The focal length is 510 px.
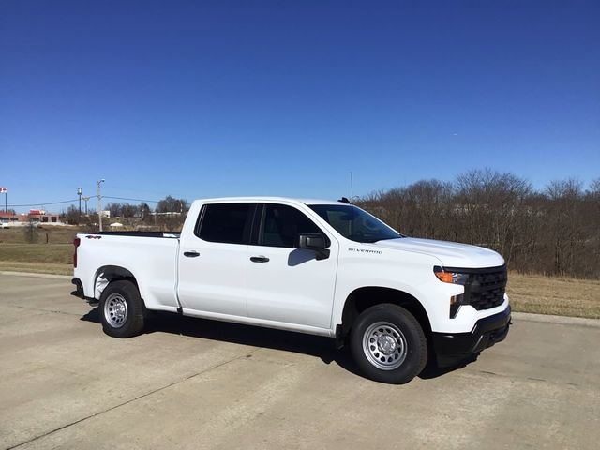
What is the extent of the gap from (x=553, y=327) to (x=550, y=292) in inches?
254

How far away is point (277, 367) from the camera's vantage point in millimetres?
5879

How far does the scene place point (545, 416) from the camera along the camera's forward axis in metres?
4.42

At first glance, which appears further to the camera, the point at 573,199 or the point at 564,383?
the point at 573,199

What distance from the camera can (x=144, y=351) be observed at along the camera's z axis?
6.57 m

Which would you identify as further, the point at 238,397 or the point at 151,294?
the point at 151,294

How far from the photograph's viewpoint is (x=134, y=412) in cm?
453

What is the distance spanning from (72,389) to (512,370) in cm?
470

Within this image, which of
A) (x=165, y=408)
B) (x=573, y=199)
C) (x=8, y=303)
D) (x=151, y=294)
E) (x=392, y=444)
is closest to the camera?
(x=392, y=444)

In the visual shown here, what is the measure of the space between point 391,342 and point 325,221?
1.54 metres

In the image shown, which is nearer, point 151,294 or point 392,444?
point 392,444

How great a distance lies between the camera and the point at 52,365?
5.95 m

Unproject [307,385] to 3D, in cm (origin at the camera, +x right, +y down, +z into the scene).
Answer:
(8, 165, 524)

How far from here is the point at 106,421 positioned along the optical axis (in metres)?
4.33

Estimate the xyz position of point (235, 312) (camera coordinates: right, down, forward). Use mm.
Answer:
(-790, 1079, 6277)

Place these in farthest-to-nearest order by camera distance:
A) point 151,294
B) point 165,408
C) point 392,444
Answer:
point 151,294
point 165,408
point 392,444

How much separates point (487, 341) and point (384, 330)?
1028 millimetres

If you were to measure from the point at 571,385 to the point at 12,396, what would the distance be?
5569 mm

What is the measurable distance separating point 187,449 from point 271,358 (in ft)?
8.03

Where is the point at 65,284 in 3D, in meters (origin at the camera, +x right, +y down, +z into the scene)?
(-5.93, 1.50, 12.89)

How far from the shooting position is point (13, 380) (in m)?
5.41

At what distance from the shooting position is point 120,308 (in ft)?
23.9

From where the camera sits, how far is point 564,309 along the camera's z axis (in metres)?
9.19
